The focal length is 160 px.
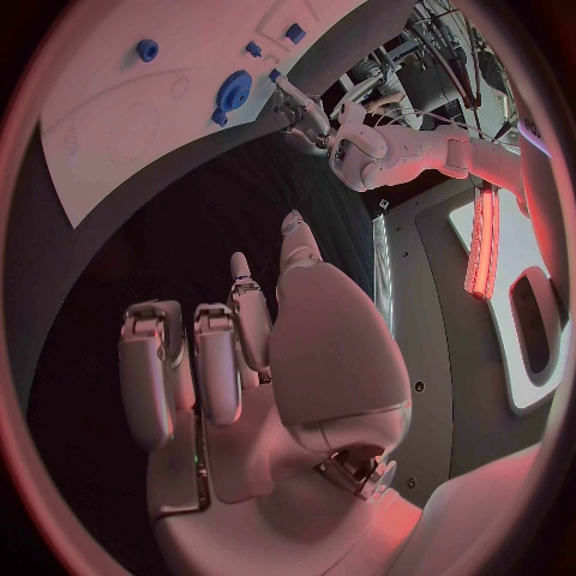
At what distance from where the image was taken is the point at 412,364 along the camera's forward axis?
3.673 feet

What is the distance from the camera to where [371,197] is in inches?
102.66

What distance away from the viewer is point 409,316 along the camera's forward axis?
135.9 centimetres

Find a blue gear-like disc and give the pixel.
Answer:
(233, 90)

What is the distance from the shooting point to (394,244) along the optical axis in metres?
2.06

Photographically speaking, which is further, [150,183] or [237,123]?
[237,123]

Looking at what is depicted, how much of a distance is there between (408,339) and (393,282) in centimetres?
68.5

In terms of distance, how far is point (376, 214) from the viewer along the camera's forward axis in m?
2.70

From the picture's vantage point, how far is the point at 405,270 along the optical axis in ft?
5.50

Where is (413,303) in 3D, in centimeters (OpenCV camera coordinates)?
(137.5, 13.2, 139.0)

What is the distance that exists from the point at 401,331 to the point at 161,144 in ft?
6.17

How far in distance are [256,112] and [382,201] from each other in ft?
10.54

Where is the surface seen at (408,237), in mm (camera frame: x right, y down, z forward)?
(1801, -586, 1885)

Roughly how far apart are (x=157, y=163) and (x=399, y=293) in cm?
210.5

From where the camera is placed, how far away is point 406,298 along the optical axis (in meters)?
1.50

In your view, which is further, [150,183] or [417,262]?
[417,262]

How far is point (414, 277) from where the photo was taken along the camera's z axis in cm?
151.6

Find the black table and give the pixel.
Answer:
[181, 240]

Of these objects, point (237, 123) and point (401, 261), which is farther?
point (401, 261)
